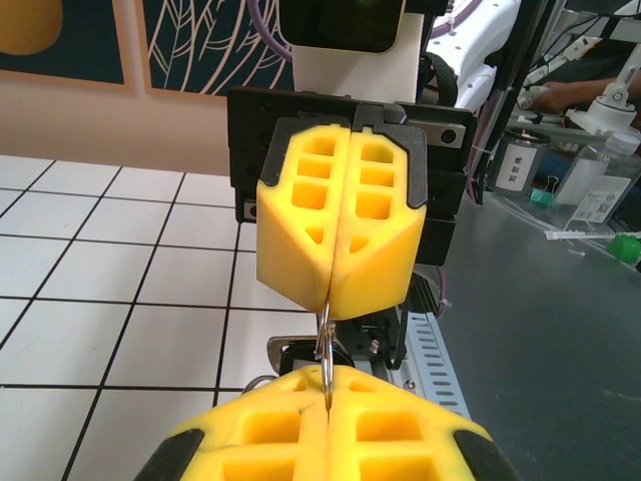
- the spot at 26,354/the spot at 304,121 closer to camera: the spot at 304,121
- the spot at 549,315 distance from the spot at 59,325: 22.2 inches
- farther from viewpoint the spot at 353,447 vs the spot at 346,130: the spot at 346,130
- the spot at 304,121 to the spot at 346,130 straight line: 0.6 inches
- the spot at 353,447 → the spot at 281,107 length: 5.0 inches
- depth to the spot at 59,325: 15.3 inches
- closest to lens, the spot at 281,107 or the spot at 549,315: the spot at 281,107
